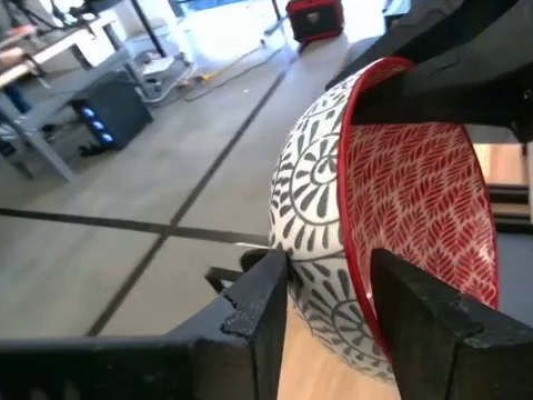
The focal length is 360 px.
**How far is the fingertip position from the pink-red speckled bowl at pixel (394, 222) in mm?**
roughly 61 millimetres

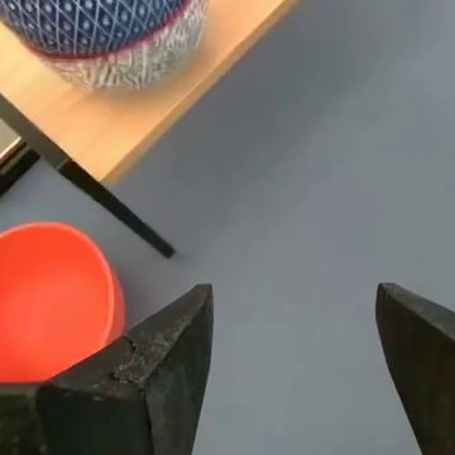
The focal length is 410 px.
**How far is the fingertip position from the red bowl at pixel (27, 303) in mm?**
roughly 355 millimetres

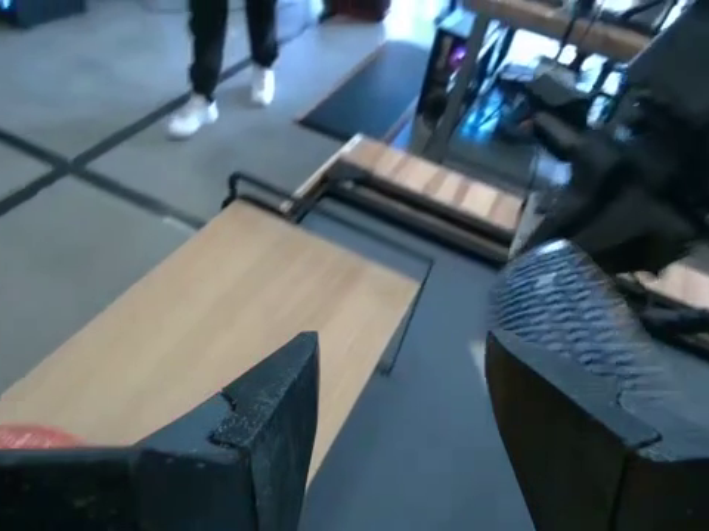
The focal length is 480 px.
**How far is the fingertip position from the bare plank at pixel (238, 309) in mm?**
roughly 289 millimetres

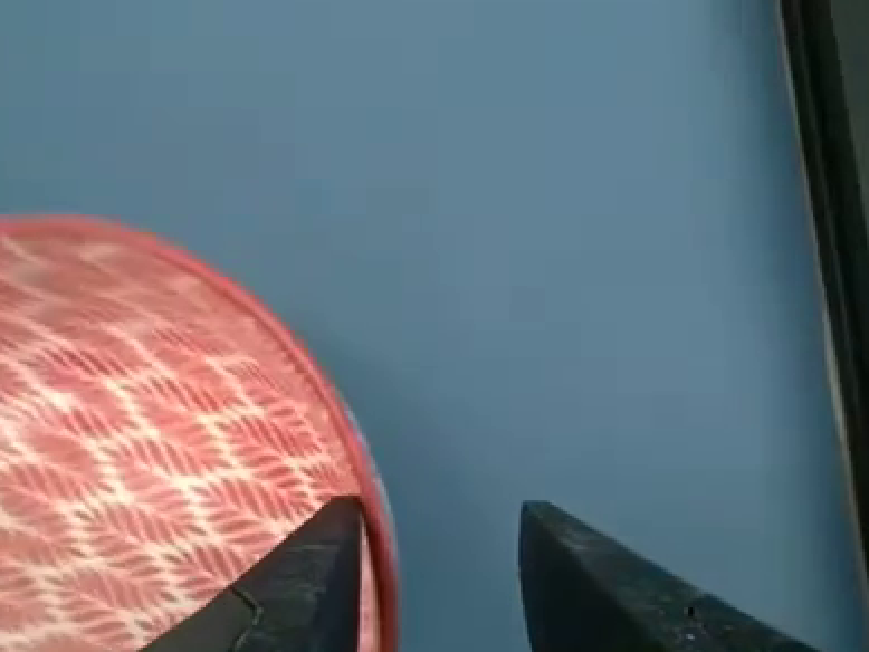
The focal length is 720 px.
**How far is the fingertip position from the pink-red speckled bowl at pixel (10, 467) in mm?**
roughly 99 millimetres

